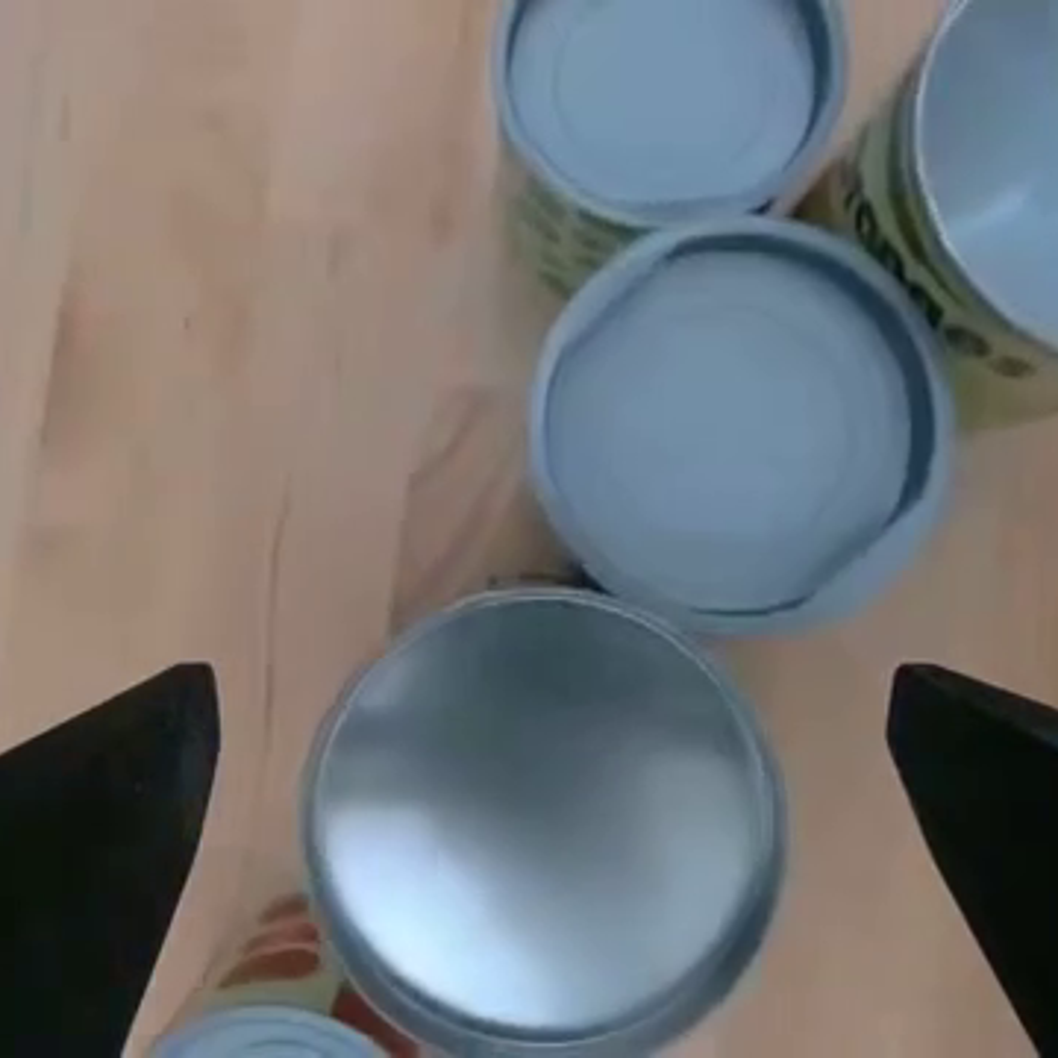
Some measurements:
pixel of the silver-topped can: [539, 806]
